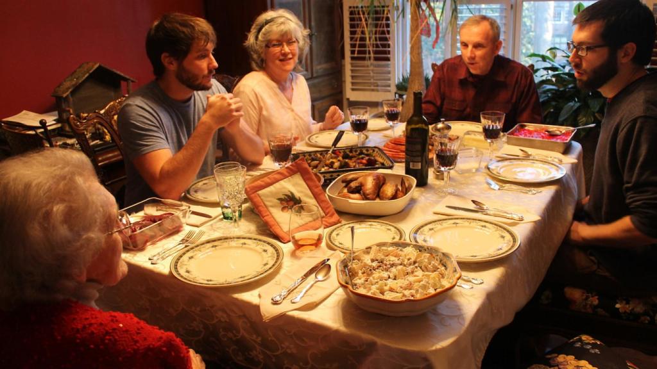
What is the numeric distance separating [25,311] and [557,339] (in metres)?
1.96

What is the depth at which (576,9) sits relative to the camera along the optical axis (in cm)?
390

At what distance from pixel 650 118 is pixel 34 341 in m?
1.71

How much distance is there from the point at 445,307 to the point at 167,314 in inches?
27.5

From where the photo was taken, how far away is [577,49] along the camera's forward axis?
1.98 meters

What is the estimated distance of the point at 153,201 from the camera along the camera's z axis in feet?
5.49

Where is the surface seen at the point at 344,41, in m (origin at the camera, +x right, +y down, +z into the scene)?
(0.14, -1.25, 4.76)

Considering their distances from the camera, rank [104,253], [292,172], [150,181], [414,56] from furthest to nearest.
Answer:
[414,56]
[150,181]
[292,172]
[104,253]

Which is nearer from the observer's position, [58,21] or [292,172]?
[292,172]

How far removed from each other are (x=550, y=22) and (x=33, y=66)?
3631 mm

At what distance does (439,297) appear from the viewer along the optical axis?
1051 mm

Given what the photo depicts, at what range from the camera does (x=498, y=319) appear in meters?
1.23

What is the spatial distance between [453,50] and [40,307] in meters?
3.94

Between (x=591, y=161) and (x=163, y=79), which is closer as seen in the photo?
(x=163, y=79)

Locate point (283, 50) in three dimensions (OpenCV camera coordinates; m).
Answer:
(-0.22, -0.66, 2.69)

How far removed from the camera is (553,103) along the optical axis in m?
3.97

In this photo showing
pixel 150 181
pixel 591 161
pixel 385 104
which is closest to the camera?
pixel 150 181

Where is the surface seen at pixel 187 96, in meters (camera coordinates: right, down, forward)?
(-0.57, -0.36, 2.21)

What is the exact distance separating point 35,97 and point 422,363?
296cm

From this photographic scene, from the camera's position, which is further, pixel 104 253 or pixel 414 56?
pixel 414 56

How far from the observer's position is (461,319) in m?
1.09

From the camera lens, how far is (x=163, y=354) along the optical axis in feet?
3.29

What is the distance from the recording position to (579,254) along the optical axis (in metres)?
1.91
